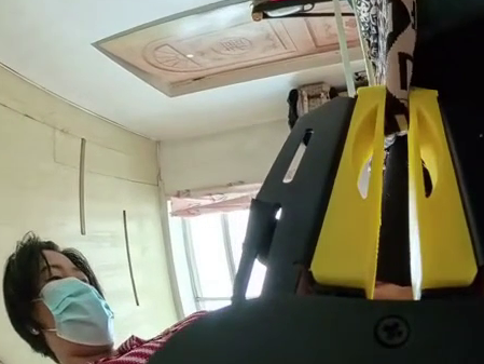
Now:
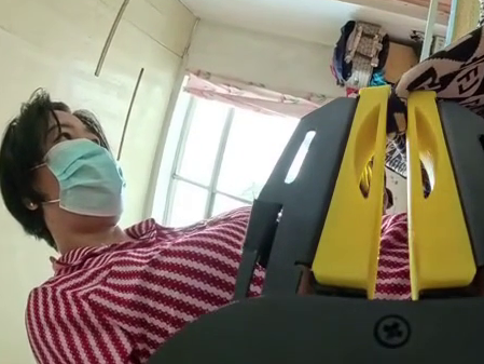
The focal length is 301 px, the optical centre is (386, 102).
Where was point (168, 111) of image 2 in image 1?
[166, 241]
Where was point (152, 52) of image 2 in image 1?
[127, 191]
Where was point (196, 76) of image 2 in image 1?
[177, 197]
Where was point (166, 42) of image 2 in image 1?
[137, 177]
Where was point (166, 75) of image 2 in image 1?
[150, 207]
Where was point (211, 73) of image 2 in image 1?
[190, 190]
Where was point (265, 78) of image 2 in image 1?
[240, 174]
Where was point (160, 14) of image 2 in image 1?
[120, 153]
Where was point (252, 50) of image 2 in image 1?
[218, 152]
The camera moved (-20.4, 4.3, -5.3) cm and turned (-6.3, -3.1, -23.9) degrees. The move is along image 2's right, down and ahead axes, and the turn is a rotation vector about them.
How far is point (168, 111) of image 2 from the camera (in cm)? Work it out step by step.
Match in image 1: (166, 241)
Lens distortion: too large to triangulate
Depth ≈ 311.8 cm
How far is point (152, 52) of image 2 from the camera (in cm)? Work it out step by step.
Match in image 1: (127, 191)
Lens distortion: too large to triangulate
Depth ≈ 267.2 cm
